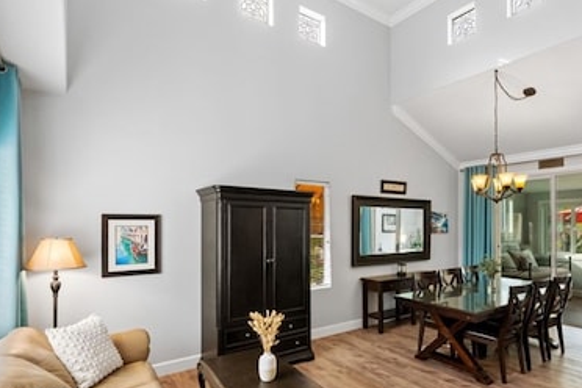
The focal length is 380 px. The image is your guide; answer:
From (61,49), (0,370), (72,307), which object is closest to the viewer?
(0,370)

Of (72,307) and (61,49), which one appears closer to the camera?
(61,49)

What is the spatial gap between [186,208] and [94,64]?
1.54 m

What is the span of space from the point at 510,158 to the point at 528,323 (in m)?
3.30

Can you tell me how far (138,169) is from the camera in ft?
13.0

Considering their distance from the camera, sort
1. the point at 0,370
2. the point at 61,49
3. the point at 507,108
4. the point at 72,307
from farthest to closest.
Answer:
the point at 507,108, the point at 72,307, the point at 61,49, the point at 0,370

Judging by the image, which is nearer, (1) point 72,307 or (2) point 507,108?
(1) point 72,307

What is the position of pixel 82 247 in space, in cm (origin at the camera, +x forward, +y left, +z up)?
(370, 187, -52)

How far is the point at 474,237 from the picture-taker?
247 inches

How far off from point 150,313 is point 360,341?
2509 millimetres

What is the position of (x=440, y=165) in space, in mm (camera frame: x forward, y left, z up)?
(6416, -2629, 476)

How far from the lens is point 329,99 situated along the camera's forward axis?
527 centimetres

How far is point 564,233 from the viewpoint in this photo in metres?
5.32

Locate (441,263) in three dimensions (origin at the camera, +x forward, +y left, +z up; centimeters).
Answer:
(630, -267, -124)

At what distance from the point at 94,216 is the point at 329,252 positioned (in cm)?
278

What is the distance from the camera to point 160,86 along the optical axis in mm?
4161

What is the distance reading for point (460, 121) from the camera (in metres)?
5.58

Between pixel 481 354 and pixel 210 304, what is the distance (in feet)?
9.93

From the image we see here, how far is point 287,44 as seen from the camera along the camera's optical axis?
5.02 m

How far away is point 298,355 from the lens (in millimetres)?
4053

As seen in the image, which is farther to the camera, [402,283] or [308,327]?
[402,283]

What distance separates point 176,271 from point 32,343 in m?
1.56

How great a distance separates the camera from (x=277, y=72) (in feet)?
16.1
